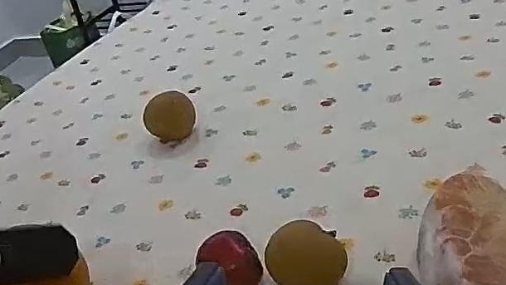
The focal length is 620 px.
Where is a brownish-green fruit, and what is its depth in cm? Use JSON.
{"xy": [305, 257], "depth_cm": 20.7}
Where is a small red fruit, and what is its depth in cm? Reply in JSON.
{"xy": [240, 265], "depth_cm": 21.3}
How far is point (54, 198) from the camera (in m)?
0.303
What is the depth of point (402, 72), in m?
0.336
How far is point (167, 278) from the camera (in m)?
0.237
